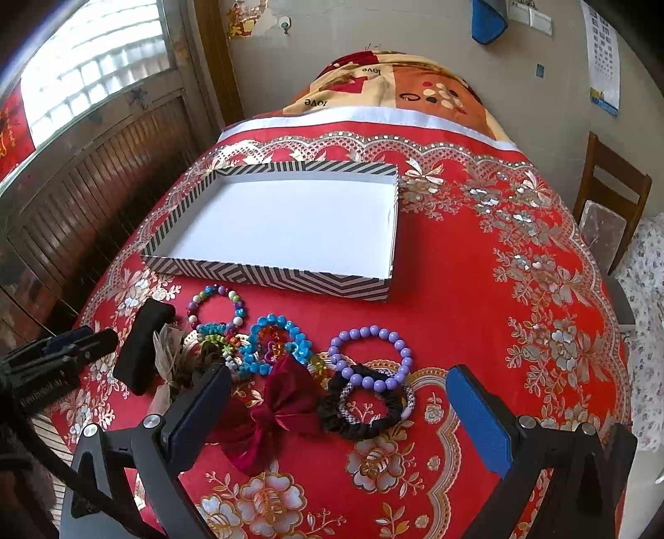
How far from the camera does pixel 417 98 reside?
1.470 ft

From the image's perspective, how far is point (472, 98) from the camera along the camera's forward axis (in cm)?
45.4

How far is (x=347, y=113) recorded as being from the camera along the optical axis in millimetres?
434

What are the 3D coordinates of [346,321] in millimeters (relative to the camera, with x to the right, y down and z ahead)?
(11, 25, 239)

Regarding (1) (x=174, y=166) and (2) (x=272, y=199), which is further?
(1) (x=174, y=166)

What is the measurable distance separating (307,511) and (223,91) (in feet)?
3.417

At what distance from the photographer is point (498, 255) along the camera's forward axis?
0.270 m

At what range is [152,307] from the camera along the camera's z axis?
0.238 metres

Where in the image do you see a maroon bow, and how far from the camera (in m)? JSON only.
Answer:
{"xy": [278, 411], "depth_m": 0.176}

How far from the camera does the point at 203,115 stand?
1.973 feet

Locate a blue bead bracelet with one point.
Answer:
[276, 346]

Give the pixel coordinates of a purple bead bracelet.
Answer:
(372, 359)

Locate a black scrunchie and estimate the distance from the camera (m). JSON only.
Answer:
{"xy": [361, 415], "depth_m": 0.188}

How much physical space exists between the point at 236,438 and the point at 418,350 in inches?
6.67

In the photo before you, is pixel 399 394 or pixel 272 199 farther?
pixel 272 199

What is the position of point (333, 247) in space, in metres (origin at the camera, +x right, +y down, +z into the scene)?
(-0.001, -0.054, 0.293)

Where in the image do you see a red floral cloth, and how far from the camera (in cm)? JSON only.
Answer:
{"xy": [477, 290], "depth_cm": 24.4}

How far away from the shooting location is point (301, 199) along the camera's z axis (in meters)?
0.357

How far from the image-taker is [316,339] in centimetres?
23.0

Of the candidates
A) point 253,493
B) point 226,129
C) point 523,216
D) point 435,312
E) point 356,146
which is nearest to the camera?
point 253,493

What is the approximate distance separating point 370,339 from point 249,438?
0.437 ft

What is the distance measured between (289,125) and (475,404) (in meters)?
0.583
